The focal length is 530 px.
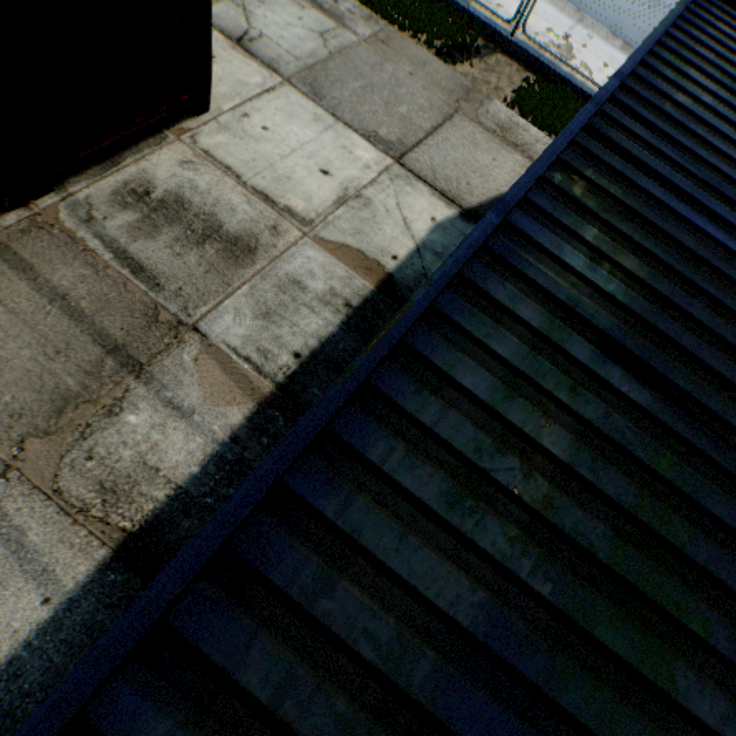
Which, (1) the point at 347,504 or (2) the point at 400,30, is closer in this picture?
(1) the point at 347,504

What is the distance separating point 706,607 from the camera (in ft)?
7.44

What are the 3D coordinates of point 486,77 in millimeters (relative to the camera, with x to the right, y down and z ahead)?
(2219, -5414, 9750)

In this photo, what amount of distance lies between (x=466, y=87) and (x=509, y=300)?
25.4 ft

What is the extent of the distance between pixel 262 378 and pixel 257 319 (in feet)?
2.38

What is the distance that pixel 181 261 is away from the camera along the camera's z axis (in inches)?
232

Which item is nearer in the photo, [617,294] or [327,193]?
[617,294]

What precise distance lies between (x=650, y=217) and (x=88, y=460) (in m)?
4.84

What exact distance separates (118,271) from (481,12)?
9.24 metres

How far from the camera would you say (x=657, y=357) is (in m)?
2.94

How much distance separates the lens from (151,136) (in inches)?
261

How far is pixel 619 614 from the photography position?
2159 millimetres

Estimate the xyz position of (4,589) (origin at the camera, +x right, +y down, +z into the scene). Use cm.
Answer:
(-272, 166, 409)

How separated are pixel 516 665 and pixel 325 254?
5.26 meters

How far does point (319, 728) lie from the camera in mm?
1712

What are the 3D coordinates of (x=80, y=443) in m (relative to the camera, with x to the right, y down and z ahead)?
(-2.50, 0.65, 4.72)

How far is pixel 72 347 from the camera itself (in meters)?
5.11

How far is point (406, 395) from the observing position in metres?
2.39

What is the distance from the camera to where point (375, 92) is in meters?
8.31

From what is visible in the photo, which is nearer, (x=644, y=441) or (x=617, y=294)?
(x=644, y=441)

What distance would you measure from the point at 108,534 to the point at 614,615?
12.8 ft

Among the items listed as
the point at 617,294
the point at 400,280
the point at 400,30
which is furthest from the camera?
the point at 400,30

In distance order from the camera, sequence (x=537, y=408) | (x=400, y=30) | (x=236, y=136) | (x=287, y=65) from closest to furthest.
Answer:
(x=537, y=408) < (x=236, y=136) < (x=287, y=65) < (x=400, y=30)
